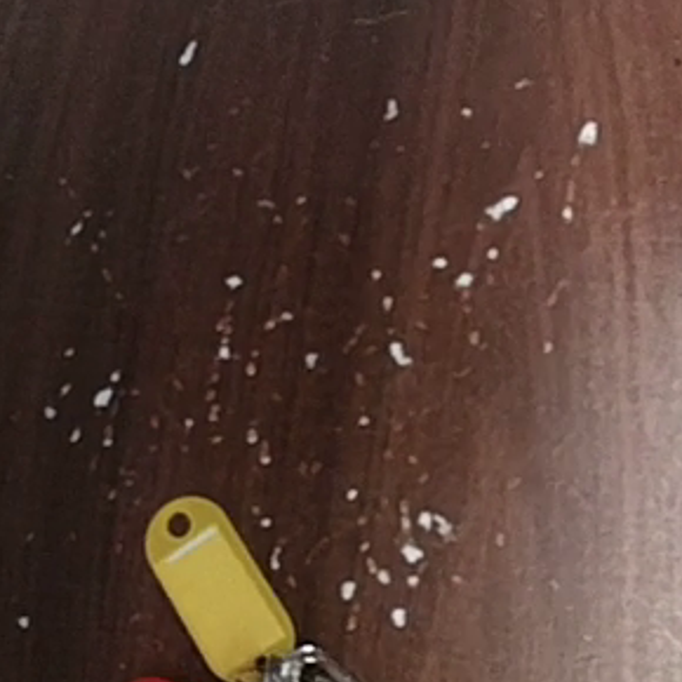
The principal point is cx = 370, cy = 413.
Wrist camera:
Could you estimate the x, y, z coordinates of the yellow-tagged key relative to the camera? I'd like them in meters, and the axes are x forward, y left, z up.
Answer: 0.176, 0.034, -0.038
